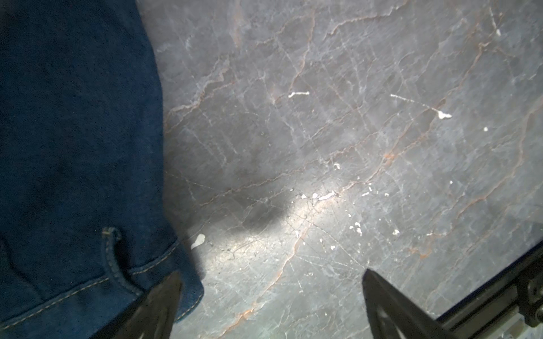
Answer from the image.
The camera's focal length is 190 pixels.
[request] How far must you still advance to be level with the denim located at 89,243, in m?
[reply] about 0.014m
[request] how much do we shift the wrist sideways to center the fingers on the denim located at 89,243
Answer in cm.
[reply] 9.9cm to the left
